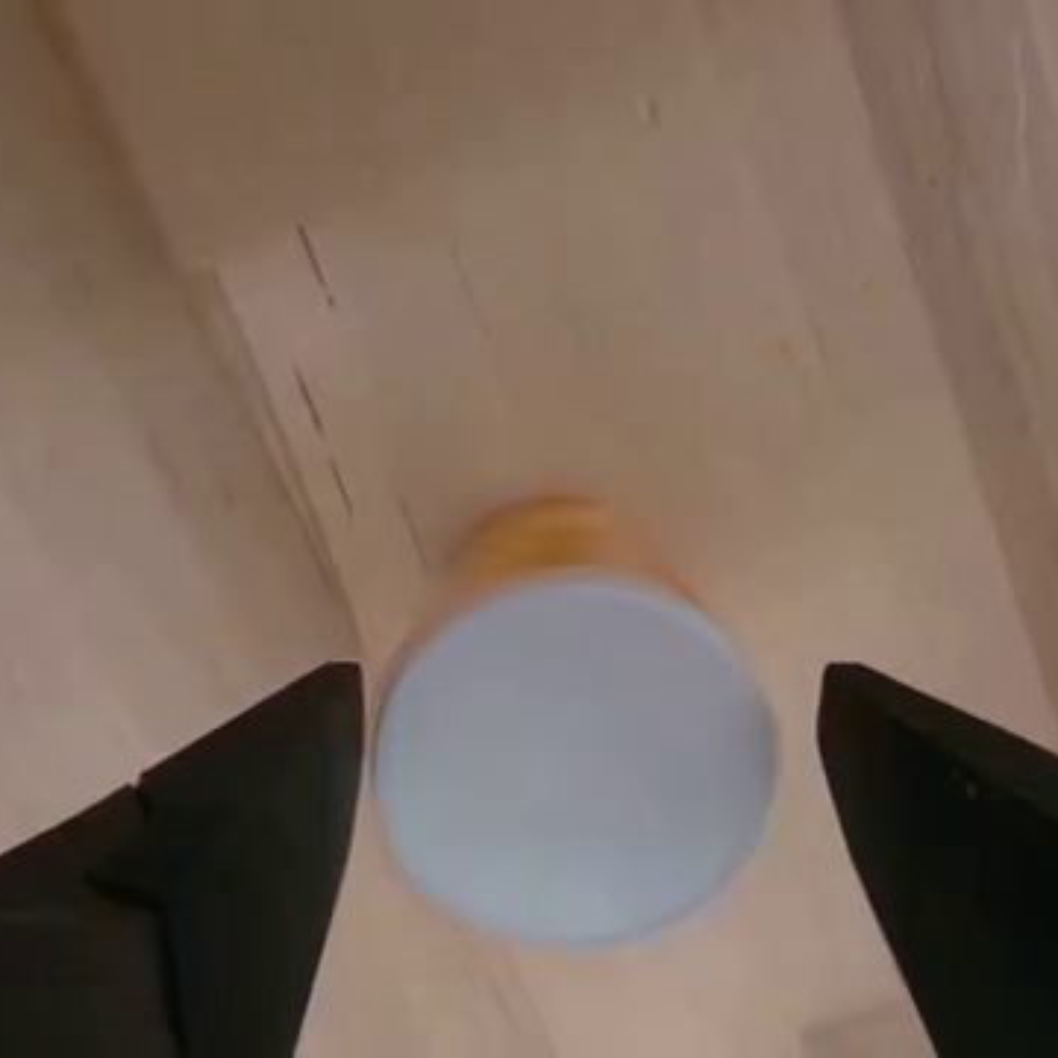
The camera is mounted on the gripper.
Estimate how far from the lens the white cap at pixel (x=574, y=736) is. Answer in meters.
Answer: 0.106 meters
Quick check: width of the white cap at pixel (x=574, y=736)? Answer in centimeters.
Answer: 4.4 centimeters
